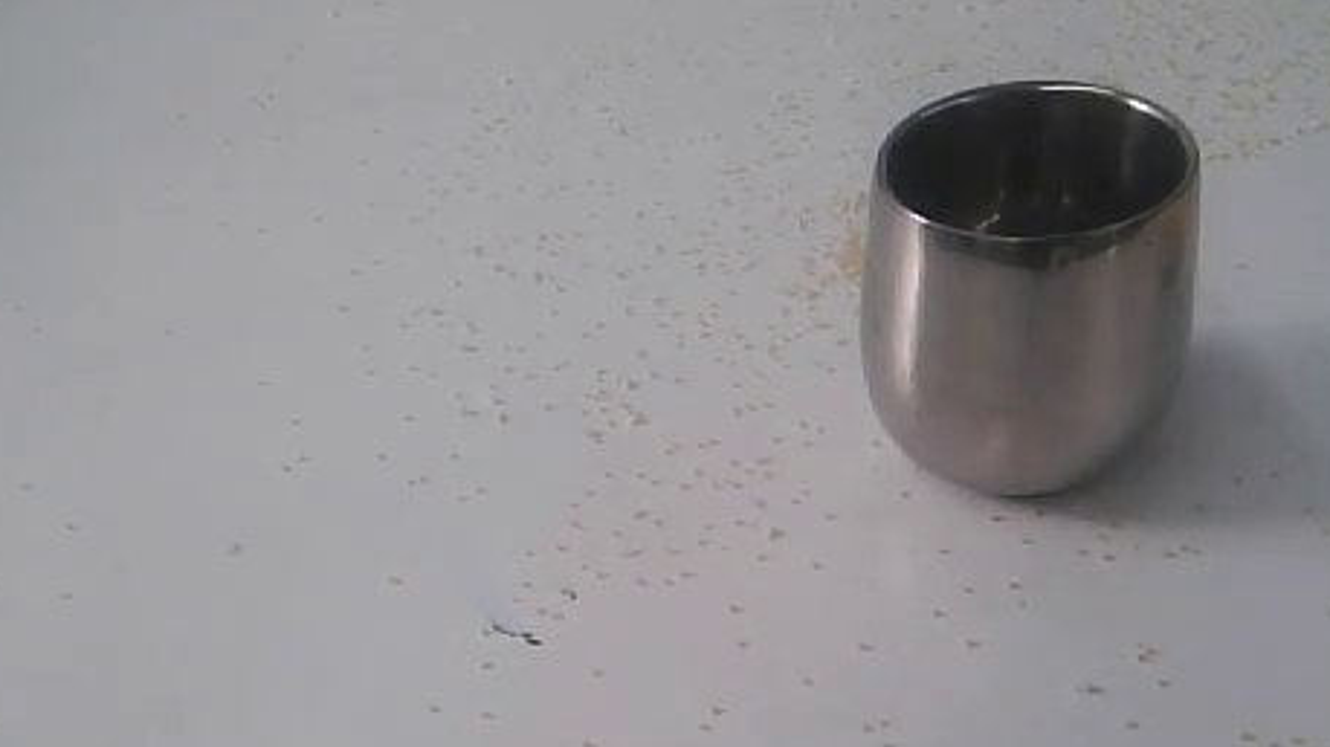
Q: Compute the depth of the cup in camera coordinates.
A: 13.4 inches.
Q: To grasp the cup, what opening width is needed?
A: 2.8 inches.
